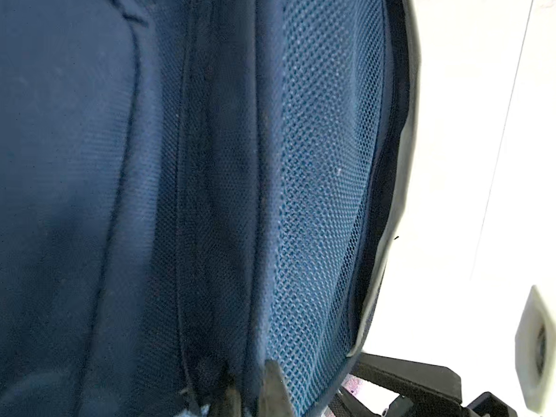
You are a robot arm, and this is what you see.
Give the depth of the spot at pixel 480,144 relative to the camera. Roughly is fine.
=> About 56 cm.
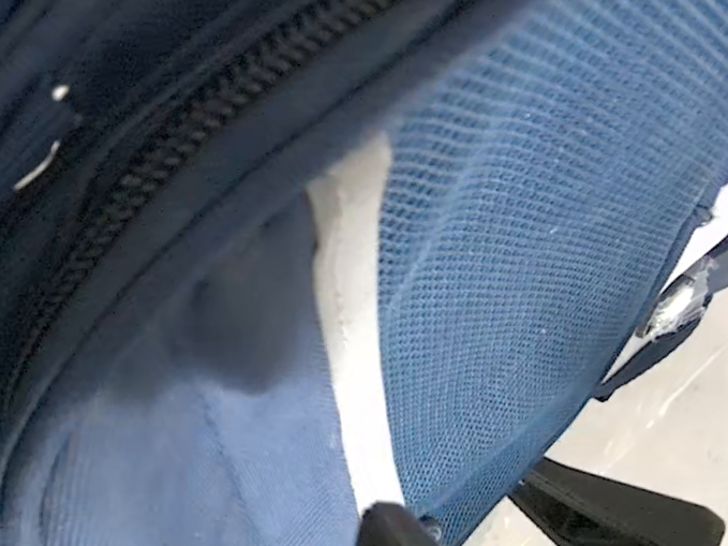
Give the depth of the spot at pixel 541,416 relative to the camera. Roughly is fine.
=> About 23 cm.
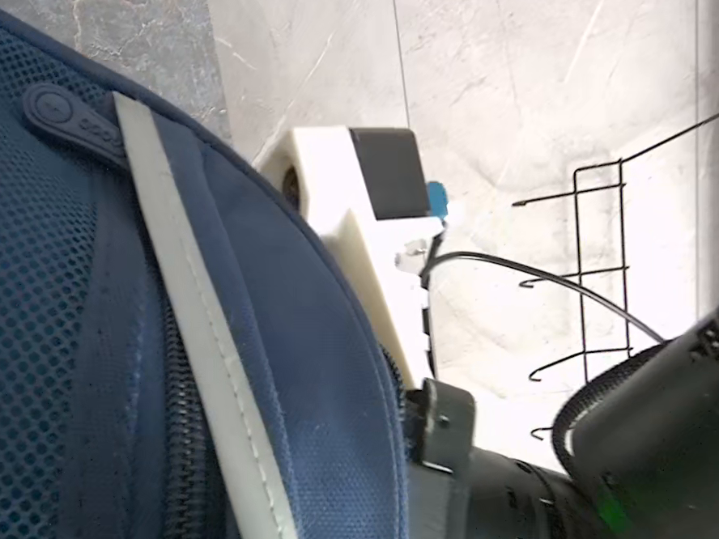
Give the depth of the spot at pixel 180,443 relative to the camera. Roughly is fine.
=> About 9 cm.
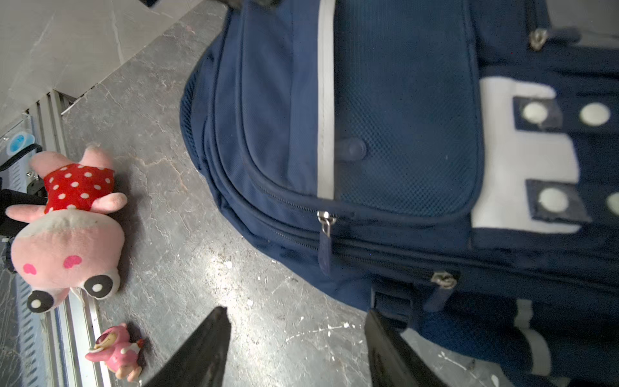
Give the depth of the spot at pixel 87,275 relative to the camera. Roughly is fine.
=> About 27 cm.
